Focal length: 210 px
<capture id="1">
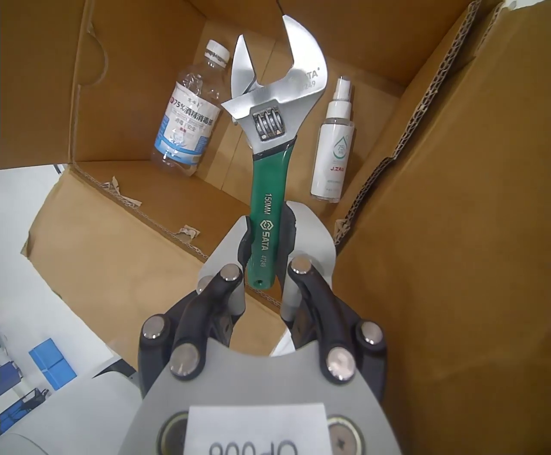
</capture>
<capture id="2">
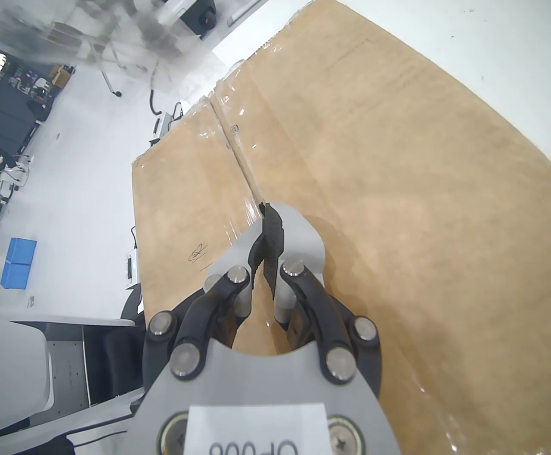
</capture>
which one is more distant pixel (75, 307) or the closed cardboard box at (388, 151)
Pixel (75, 307) is deeper.

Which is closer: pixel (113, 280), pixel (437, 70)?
Pixel (437, 70), it seems.

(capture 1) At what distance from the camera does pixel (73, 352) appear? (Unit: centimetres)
Close to 205.1 centimeters.

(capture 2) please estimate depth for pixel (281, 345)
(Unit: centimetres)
10.2 centimeters.

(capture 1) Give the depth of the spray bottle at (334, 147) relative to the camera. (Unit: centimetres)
About 23.7 centimeters from the camera.

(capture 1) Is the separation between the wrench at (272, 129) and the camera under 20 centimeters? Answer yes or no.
yes

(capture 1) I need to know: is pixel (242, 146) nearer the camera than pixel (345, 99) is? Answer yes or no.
no

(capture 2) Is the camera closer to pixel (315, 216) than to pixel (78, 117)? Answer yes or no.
yes

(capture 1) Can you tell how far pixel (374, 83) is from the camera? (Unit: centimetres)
Around 23.1 centimeters.

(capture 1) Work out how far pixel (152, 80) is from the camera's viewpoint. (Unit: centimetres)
It's 25.9 centimeters away.

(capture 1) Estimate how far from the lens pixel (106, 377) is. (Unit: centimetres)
About 38.9 centimeters.

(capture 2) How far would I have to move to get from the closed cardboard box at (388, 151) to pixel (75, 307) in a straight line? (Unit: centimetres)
I'd say 236.1 centimeters.

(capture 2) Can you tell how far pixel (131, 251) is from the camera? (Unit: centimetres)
The camera is 141.1 centimeters from pixel (131, 251).

